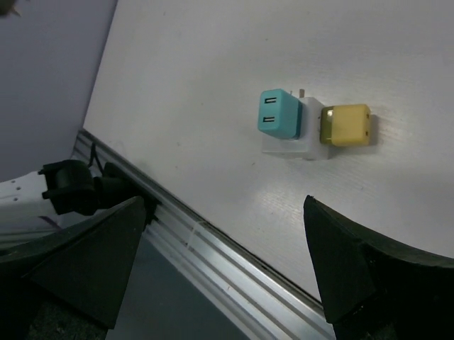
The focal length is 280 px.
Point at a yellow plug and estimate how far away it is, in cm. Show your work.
Location: (345, 123)
Opposite edges: (320, 125), (369, 125)
Size in the image = 369 - 320 = 49 px
Actual size: about 4.8 cm
Depth = focal length * actual size / size in the image = 280 * 4.8 / 49 = 27.4 cm
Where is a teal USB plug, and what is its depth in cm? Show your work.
Location: (279, 109)
Opposite edges: (278, 138), (282, 89)
Size in the image = sqrt((282 - 278)^2 + (138 - 89)^2) = 49 px
Actual size: about 4.7 cm
Depth = focal length * actual size / size in the image = 280 * 4.7 / 49 = 26.9 cm
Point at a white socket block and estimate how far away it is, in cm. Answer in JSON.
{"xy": [306, 148], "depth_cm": 28.4}
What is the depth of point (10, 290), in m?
0.06
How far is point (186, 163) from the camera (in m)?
0.48
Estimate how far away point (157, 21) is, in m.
0.58
